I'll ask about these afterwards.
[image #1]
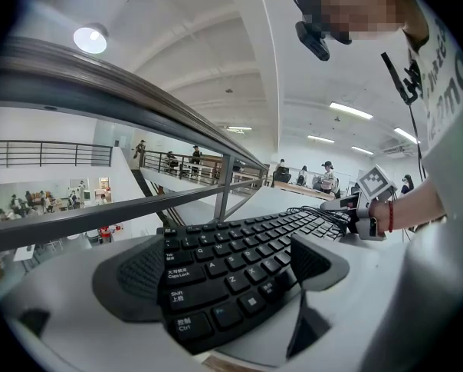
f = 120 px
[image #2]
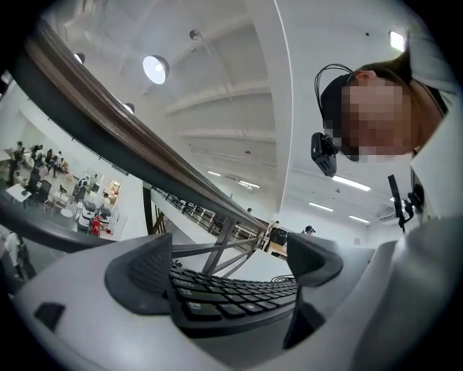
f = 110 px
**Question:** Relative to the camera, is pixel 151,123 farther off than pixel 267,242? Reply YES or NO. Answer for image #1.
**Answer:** YES

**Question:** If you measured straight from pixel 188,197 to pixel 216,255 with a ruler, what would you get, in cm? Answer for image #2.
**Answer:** 36.2 centimeters

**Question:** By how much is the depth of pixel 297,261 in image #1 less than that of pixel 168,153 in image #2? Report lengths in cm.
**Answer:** 9.4 centimeters

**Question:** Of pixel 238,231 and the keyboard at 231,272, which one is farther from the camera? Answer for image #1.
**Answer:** pixel 238,231

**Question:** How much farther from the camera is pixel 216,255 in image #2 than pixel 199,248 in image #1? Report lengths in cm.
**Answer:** 35.2 centimeters

